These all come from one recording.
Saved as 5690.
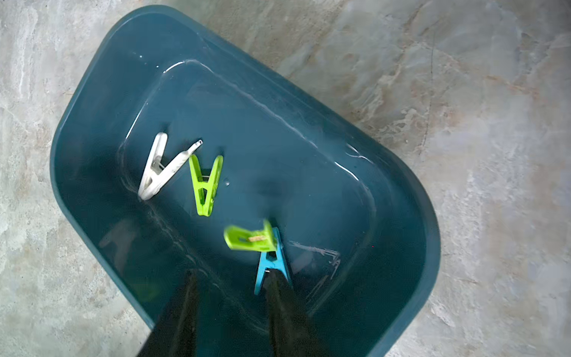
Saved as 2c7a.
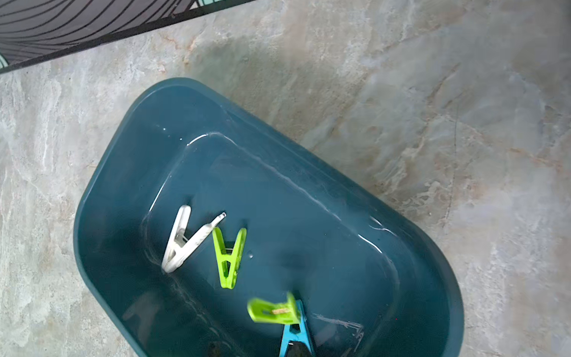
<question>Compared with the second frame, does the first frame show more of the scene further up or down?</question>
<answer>down</answer>
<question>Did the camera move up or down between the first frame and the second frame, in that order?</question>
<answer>up</answer>
